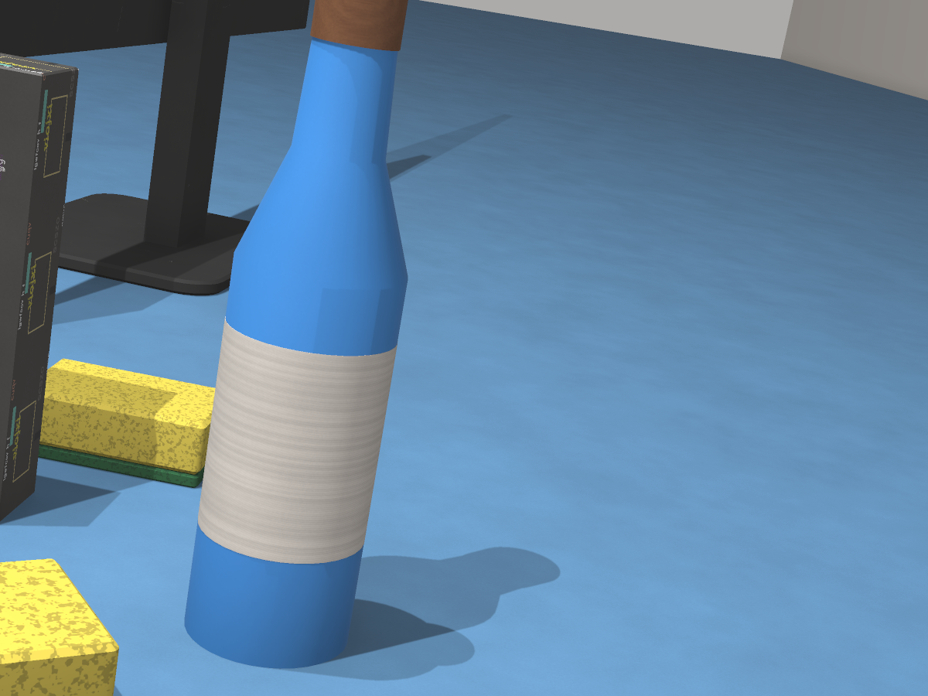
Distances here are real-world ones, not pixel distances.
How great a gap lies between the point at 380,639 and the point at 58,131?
0.229 metres

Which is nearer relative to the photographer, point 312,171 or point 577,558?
point 312,171

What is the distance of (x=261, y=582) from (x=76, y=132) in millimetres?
1075

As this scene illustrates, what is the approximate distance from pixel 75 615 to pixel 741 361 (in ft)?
2.245

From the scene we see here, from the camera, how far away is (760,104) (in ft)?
11.060

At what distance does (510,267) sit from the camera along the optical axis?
1250mm

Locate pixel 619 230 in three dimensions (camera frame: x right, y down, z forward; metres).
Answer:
(0.152, -0.115, 1.504)

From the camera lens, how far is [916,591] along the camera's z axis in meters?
0.709

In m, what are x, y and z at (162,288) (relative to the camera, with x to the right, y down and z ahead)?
(-0.195, -0.038, 0.991)

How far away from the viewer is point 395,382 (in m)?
0.886

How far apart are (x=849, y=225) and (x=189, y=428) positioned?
1.290 meters

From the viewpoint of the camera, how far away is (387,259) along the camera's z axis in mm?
510

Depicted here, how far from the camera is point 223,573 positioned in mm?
529

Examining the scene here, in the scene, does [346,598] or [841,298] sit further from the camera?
[841,298]

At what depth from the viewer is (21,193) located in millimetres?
573

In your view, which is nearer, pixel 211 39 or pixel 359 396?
pixel 359 396

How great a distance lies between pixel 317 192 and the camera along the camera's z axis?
19.66 inches

